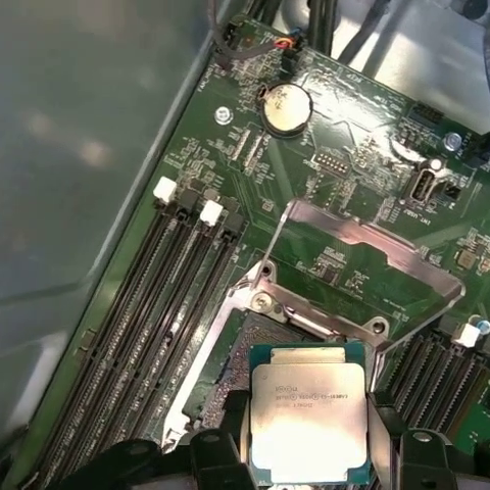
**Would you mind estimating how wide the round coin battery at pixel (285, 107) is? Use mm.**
about 23 mm

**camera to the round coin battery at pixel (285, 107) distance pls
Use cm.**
about 17.0 cm

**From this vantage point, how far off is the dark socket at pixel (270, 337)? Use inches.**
about 6.9 in

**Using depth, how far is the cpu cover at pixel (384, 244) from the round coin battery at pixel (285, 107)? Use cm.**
about 7.2 cm

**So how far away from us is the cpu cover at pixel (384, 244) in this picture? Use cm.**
about 17.8 cm

